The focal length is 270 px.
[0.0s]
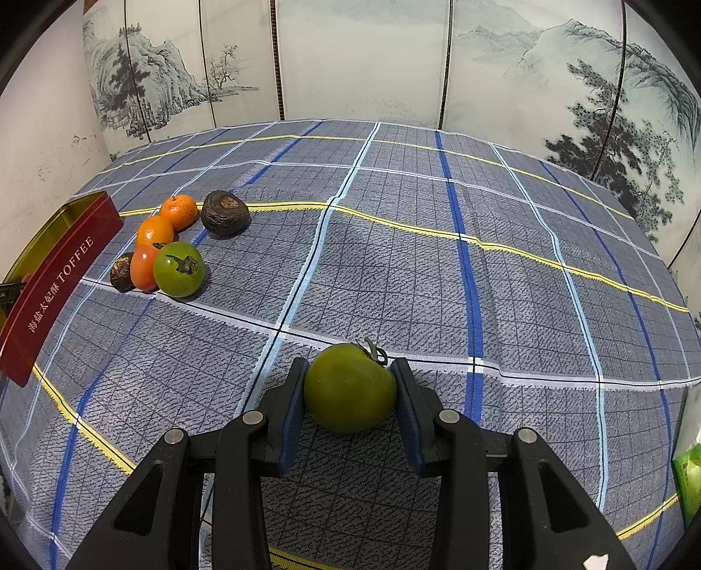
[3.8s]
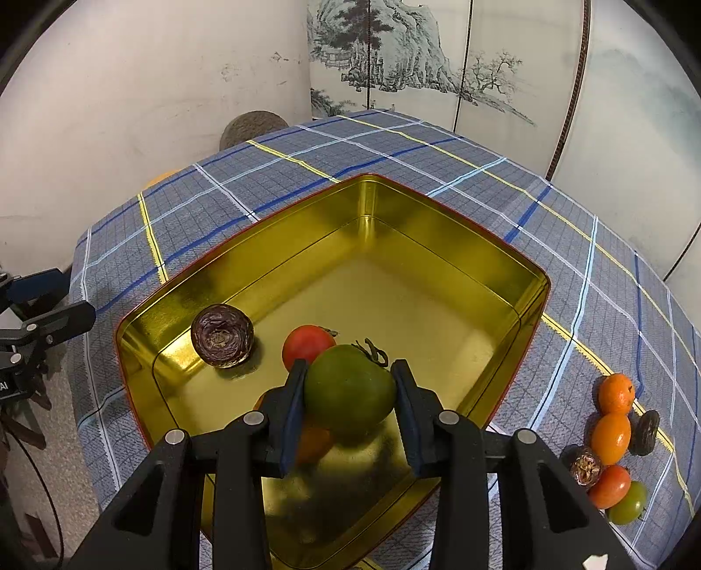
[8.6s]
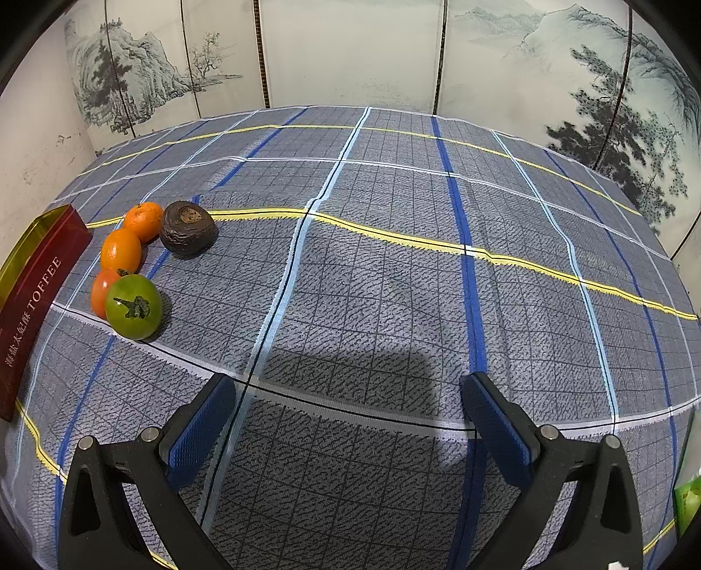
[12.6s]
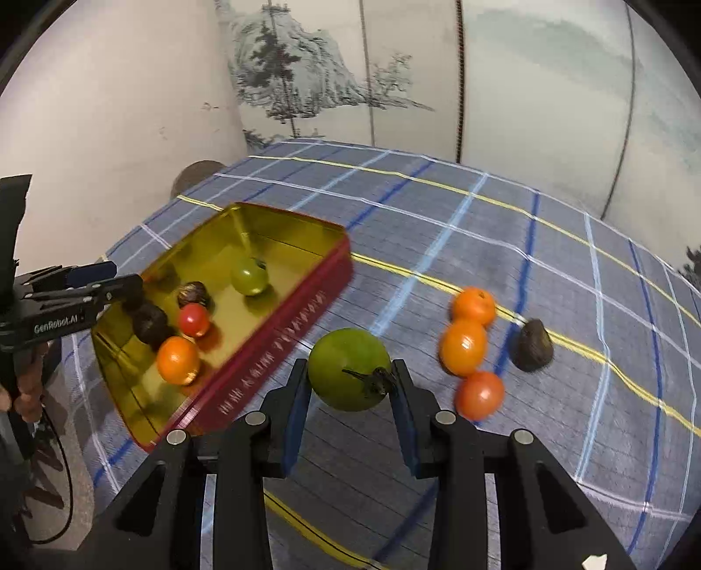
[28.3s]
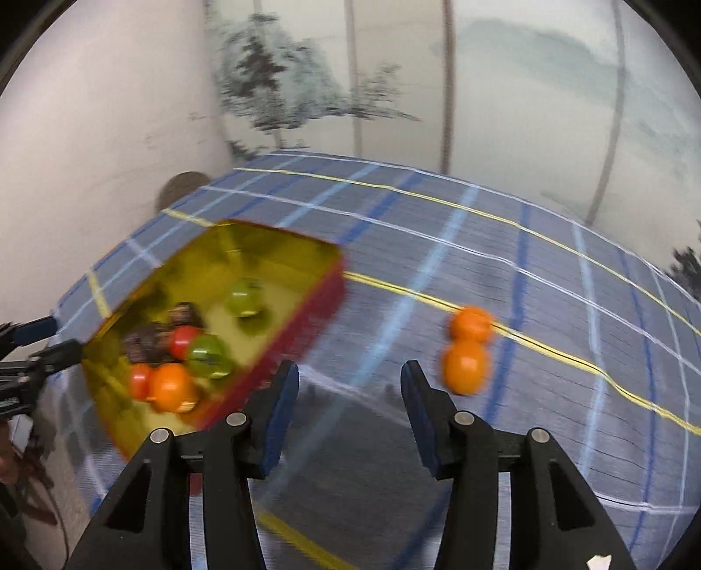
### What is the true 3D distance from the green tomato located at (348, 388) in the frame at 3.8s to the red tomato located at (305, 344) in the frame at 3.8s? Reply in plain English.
approx 5.5 cm

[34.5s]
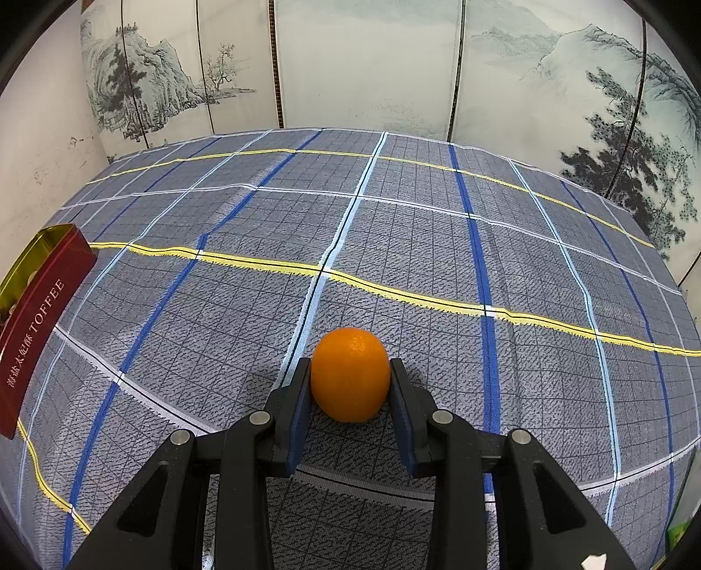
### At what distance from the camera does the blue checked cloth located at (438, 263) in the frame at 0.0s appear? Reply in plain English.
Maybe 17.2 cm.

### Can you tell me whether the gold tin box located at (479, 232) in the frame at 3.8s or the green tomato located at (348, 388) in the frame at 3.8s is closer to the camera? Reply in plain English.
Pretty sure it's the green tomato.

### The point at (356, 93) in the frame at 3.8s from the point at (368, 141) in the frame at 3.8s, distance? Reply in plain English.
I'd say 107.4 cm.

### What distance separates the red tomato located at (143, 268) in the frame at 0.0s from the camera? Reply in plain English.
That's 14.4 cm.

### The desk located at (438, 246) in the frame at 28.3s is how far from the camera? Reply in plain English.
It's 29.9 cm away.

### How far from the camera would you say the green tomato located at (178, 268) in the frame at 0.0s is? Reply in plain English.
The green tomato located at (178, 268) in the frame at 0.0s sits about 13.6 cm away.

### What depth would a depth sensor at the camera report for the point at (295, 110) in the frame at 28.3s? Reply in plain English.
That's 106.3 cm.

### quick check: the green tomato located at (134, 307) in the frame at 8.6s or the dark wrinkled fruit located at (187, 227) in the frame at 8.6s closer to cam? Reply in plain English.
That would be the green tomato.

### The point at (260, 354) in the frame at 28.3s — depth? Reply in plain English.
15.3 cm from the camera.

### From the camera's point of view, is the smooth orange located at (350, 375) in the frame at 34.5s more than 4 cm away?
yes

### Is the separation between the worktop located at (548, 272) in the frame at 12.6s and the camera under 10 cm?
no

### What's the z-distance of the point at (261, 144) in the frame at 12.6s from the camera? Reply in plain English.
146.6 cm or so.

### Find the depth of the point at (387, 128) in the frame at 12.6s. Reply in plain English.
91.7 cm.

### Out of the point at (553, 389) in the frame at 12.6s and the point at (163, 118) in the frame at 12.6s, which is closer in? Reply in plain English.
The nearer one is the point at (553, 389) in the frame at 12.6s.

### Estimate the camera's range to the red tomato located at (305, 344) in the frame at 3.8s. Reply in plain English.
It's 14.0 cm away.

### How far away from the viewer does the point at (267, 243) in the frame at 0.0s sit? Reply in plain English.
18.8 cm or so.

